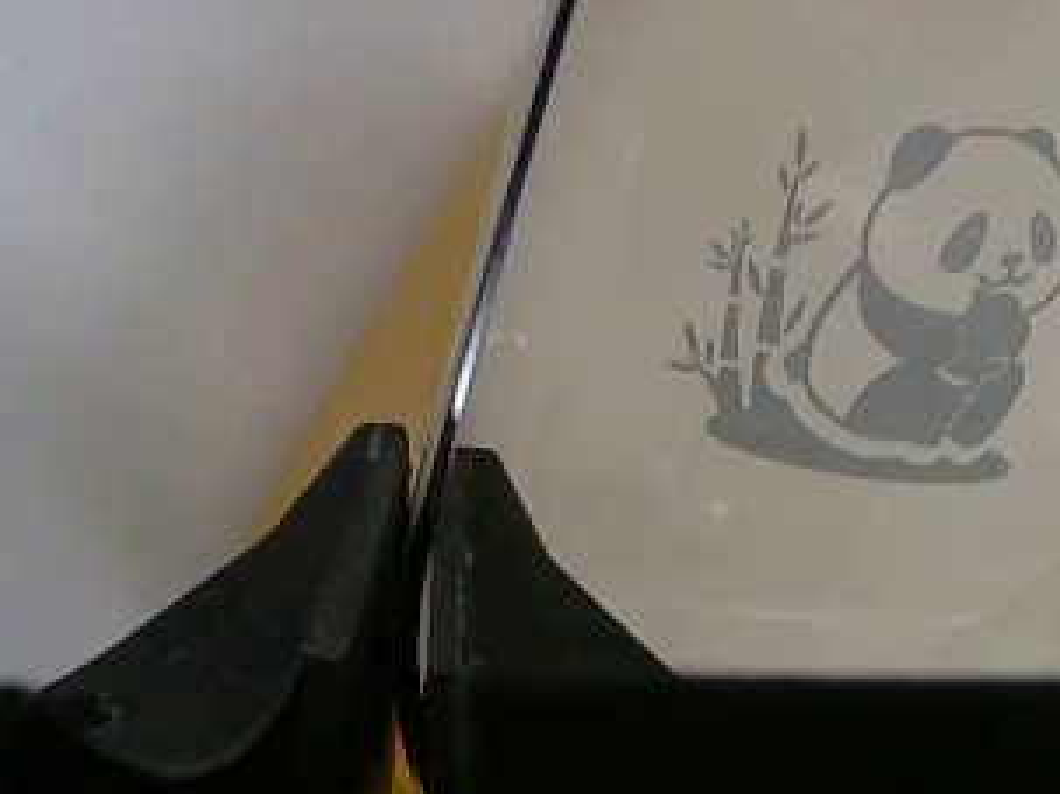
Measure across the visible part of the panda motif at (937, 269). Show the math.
Physical size ~ 5.3 cm
Opposite edges: (870, 473), (984, 128)
Apparent size = sqrt((984 - 870)**2 + (473 - 128)**2) = 363 px
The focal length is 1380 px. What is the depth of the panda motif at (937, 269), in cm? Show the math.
Distance from the camera = focal length * physical size / apparent size = 1380 * 5.3 / 363 = 20.1 cm
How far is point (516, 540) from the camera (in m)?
0.110
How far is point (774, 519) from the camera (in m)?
0.198
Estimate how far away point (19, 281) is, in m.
0.322
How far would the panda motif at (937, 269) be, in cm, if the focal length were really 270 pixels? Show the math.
Distance from the camera = focal length * physical size / apparent size = 270 * 5.3 / 363 = 3.9 cm
